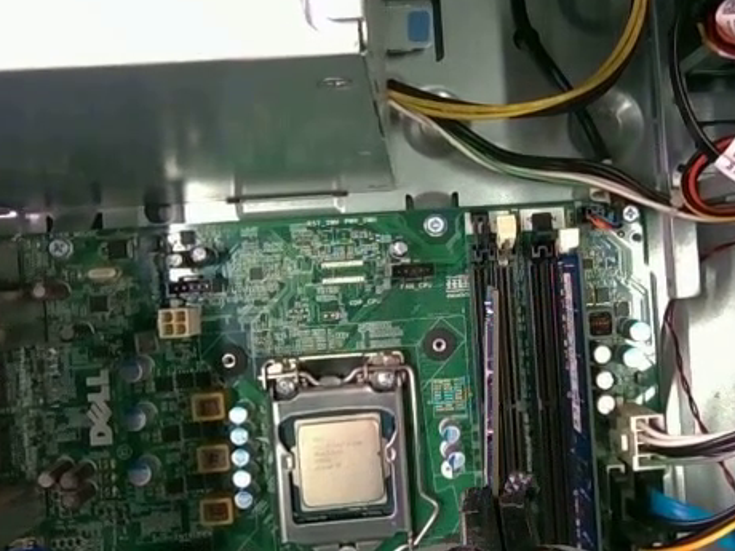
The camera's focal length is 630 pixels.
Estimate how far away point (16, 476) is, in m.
0.217
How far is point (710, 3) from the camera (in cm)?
19.2
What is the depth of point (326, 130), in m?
0.135
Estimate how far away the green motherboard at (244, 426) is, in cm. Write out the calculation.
Actual size ≈ 16.7 cm
Edges: (7, 442), (481, 411)
Apparent size = √((481 - 7)² + (442 - 411)²) = 475 px
Depth = focal length × actual size / apparent size = 630 × 16.7 / 475 = 22.1 cm
